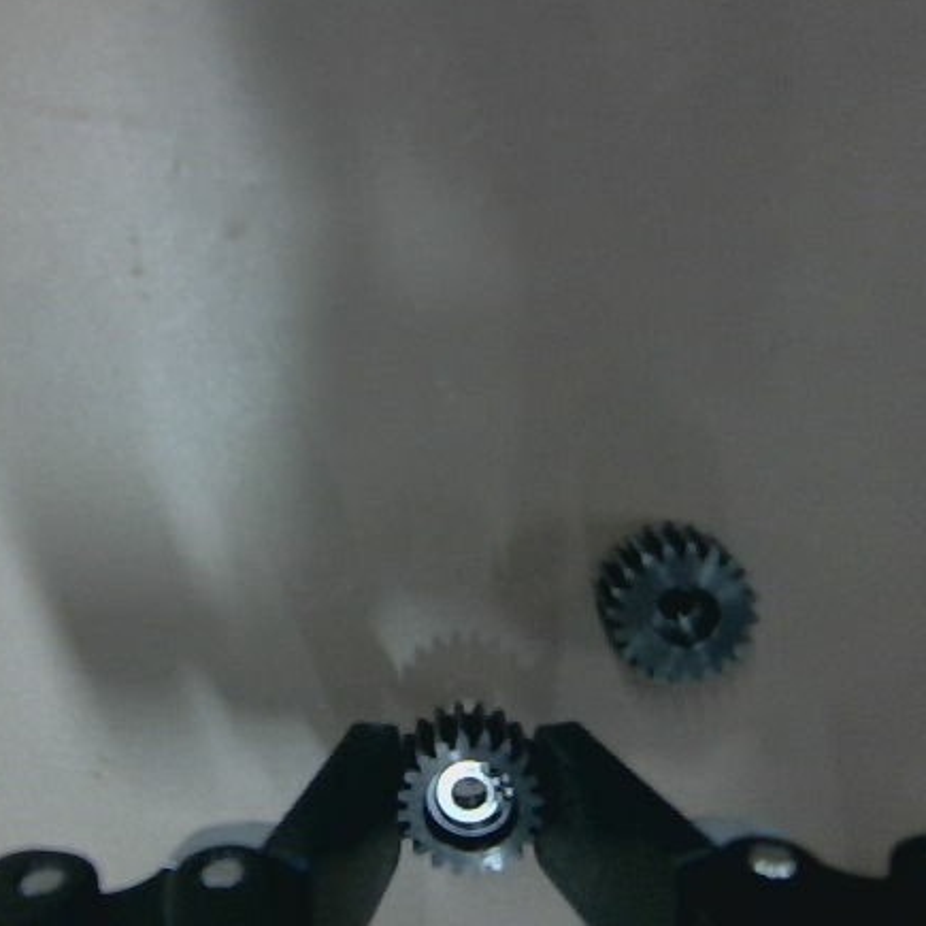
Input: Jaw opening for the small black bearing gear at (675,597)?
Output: It's about 23 millimeters across.
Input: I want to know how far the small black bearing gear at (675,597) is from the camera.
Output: 145 millimeters, roughly.
